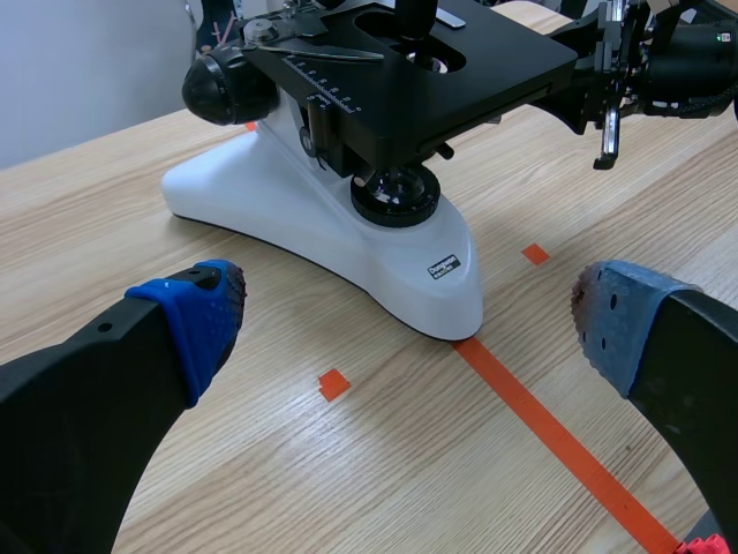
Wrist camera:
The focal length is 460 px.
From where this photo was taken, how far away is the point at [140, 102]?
The point at [140, 102] sits about 1.340 m away.
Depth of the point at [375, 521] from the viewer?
Maybe 0.271 m.
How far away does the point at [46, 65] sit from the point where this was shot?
The camera is 1.105 m from the point at [46, 65].
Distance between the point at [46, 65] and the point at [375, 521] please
1.346 m or so.
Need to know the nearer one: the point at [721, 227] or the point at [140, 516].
Pretty sure it's the point at [140, 516].
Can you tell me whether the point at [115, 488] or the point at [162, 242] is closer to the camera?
The point at [115, 488], by the look of it.
